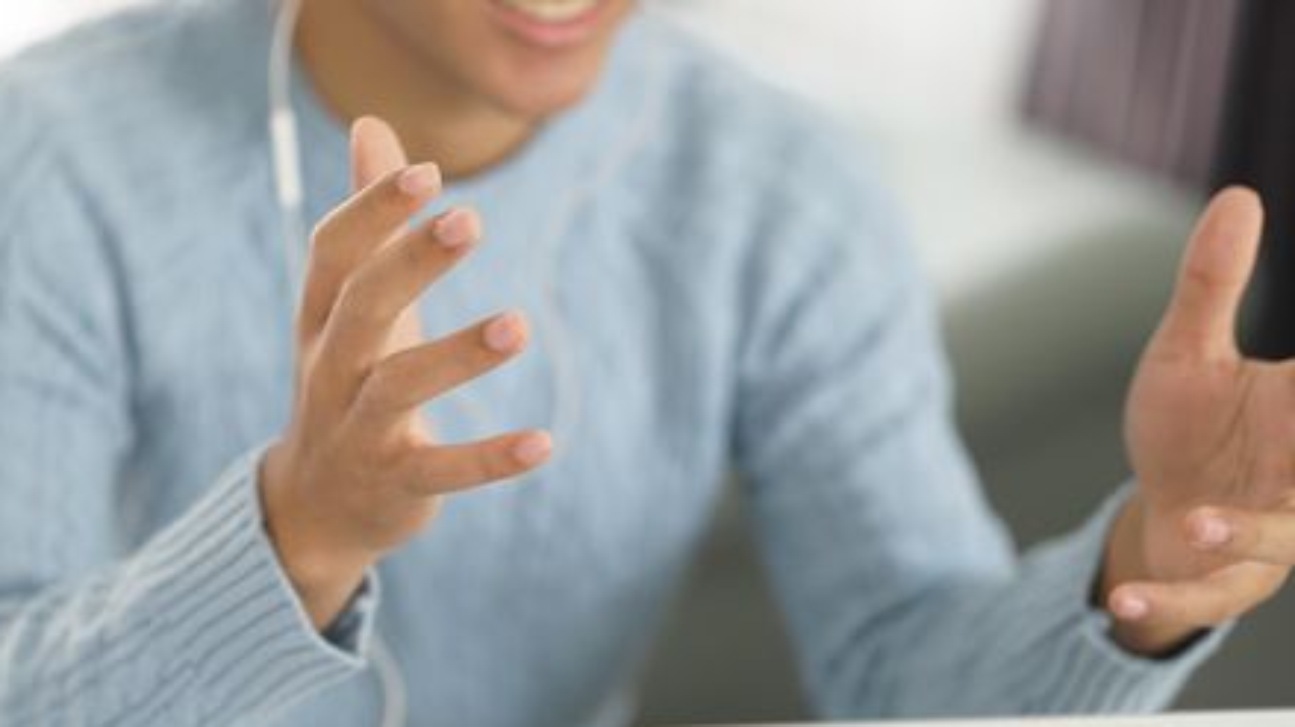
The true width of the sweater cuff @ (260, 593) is 7.3 cm.
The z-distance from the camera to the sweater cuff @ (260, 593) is 132.2 cm.
